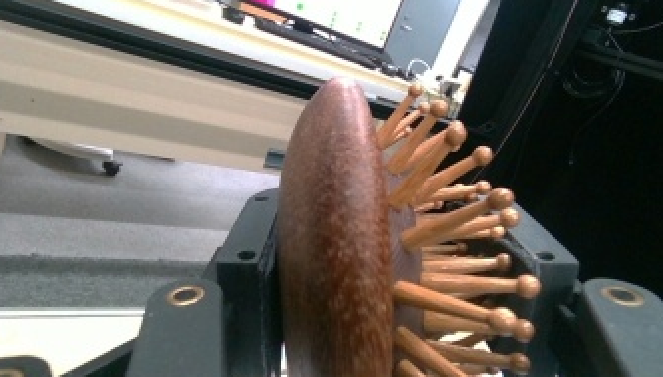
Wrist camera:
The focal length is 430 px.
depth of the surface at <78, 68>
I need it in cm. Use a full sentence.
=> The camera sees the surface at <78, 68> at a depth of 108.1 centimetres.
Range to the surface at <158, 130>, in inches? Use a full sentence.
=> In camera coordinates, the surface at <158, 130> has a depth of 48.9 inches.
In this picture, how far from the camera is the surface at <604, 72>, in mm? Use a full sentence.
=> In this image, the depth of the surface at <604, 72> is roughly 1198 millimetres.
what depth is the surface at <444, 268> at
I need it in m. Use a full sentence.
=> In camera coordinates, the surface at <444, 268> has a depth of 0.093 metres.
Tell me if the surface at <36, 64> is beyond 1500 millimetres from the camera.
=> no
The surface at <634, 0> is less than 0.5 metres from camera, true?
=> no
